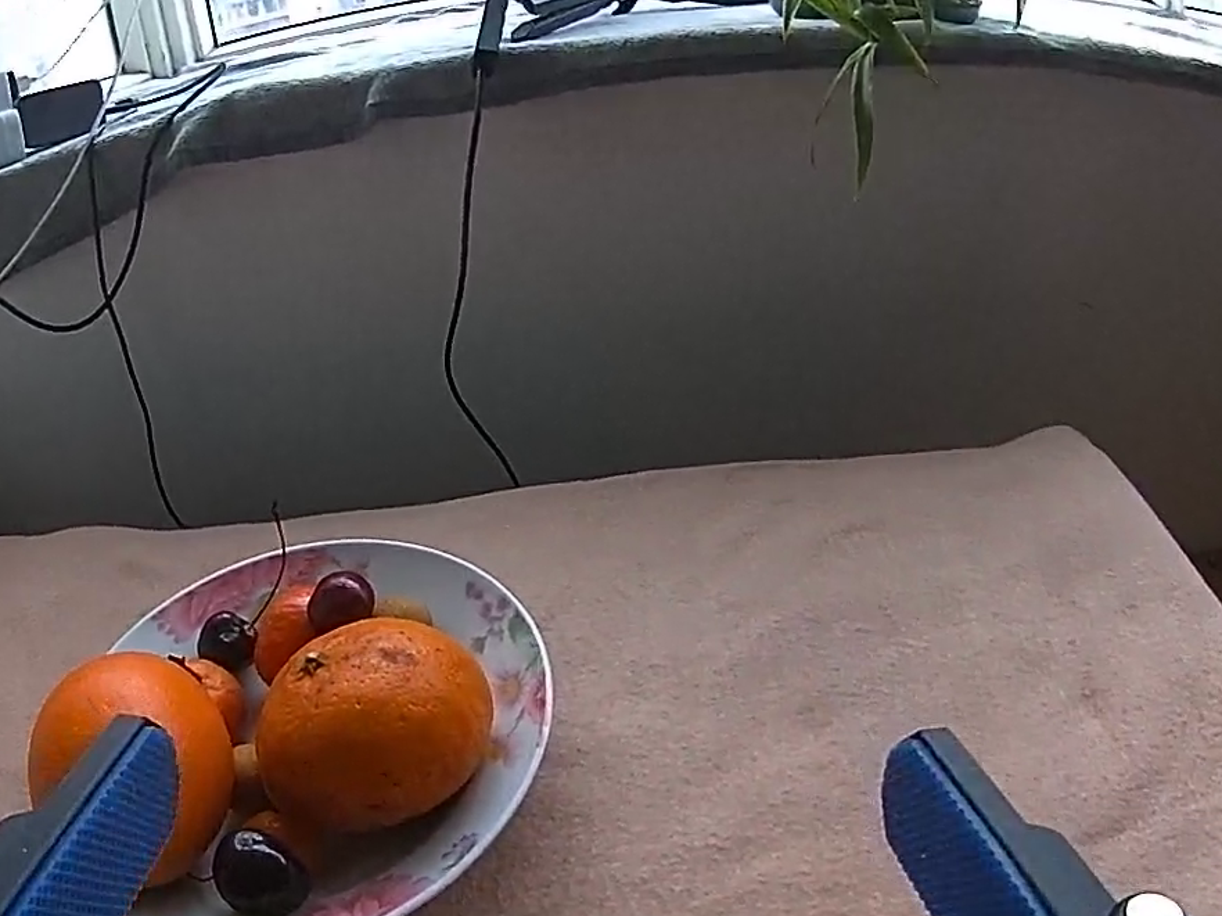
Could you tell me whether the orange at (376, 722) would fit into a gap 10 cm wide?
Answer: Yes.
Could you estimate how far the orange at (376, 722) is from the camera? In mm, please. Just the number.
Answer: 221
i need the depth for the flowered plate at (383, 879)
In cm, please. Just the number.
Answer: 22.4
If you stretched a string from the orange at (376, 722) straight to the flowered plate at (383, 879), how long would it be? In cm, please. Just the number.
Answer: 4.9
